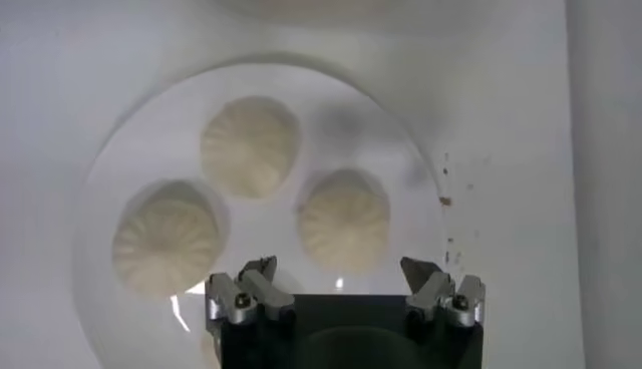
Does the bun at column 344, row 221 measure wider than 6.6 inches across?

No.

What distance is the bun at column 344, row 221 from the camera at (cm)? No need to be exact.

31

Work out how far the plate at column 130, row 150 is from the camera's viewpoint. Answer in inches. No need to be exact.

11

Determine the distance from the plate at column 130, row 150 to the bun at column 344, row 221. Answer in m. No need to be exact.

0.19

